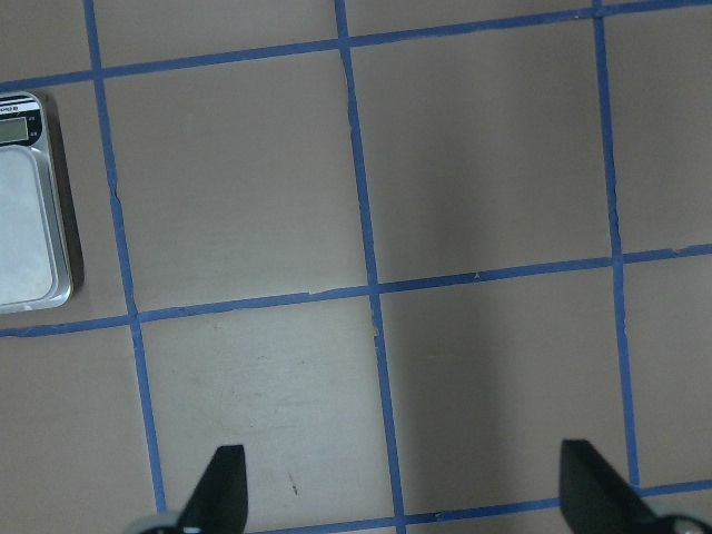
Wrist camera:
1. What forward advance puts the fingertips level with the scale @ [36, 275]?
0.318m
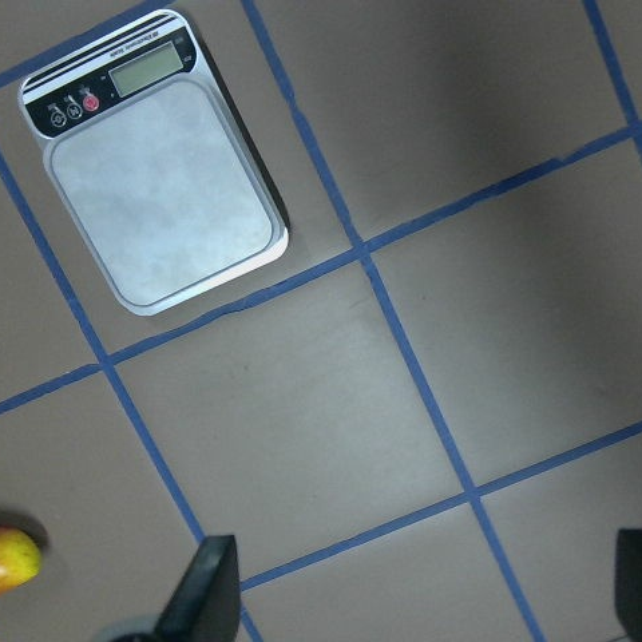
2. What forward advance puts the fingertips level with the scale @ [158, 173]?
0.328m
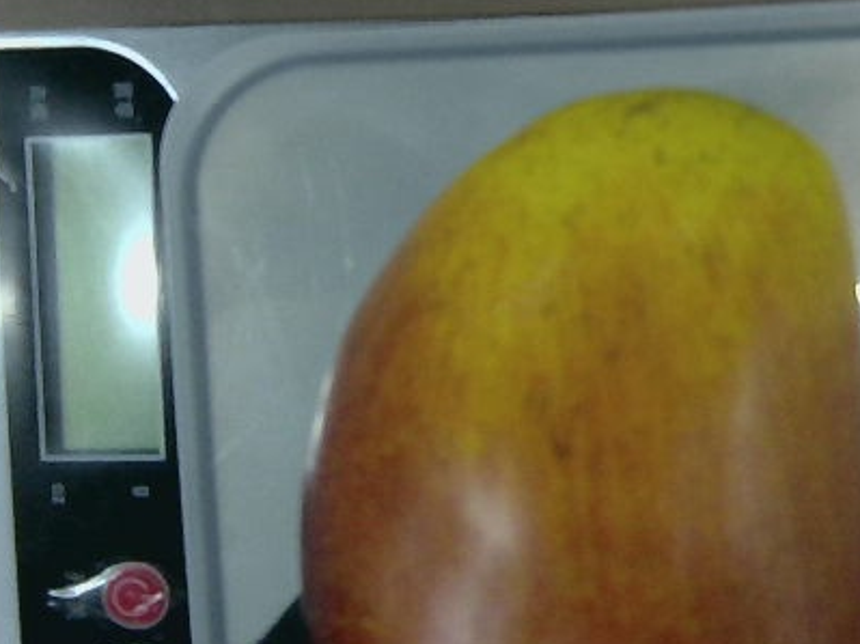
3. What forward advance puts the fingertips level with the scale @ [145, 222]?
0.010m
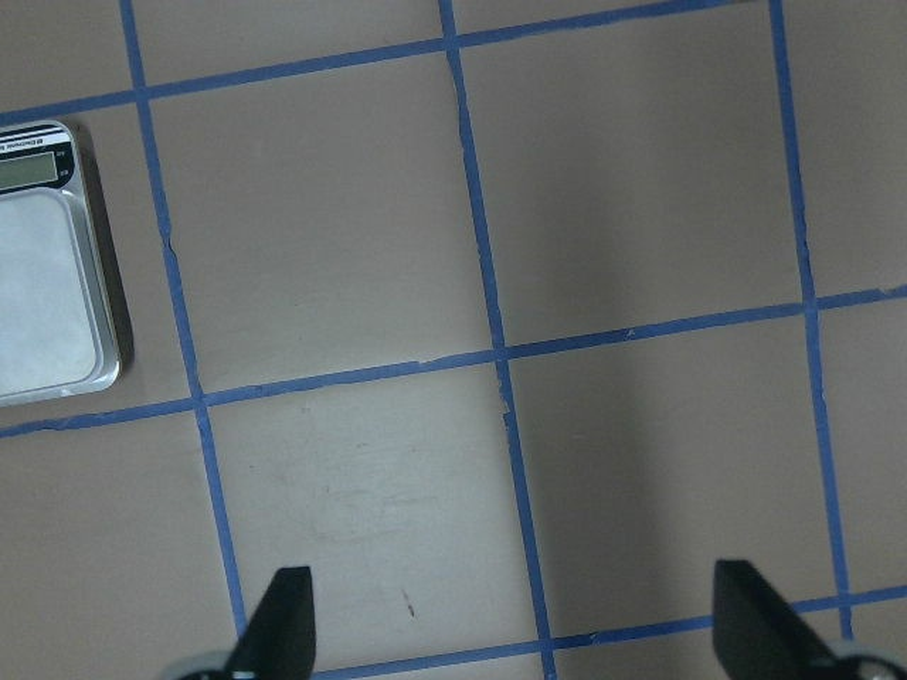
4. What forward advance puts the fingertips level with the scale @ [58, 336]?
0.324m
